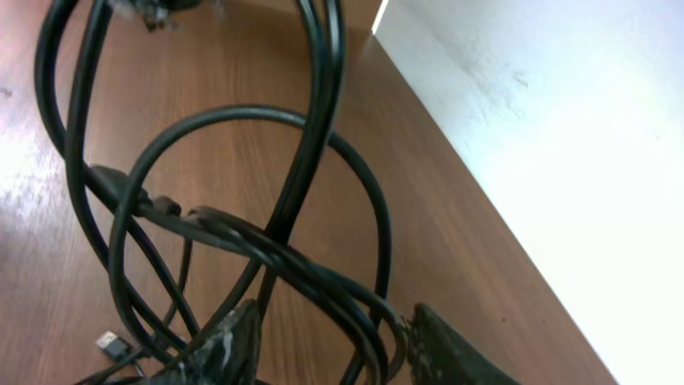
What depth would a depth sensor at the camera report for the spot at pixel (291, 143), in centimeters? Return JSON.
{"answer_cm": 52.8}

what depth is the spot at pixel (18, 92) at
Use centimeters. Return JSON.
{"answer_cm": 42.0}

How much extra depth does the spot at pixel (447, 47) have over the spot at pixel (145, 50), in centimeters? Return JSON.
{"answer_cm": 15.7}

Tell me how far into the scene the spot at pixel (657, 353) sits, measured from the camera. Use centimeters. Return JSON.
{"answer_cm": 39.6}

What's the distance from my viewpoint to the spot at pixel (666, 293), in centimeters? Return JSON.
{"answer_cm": 39.1}

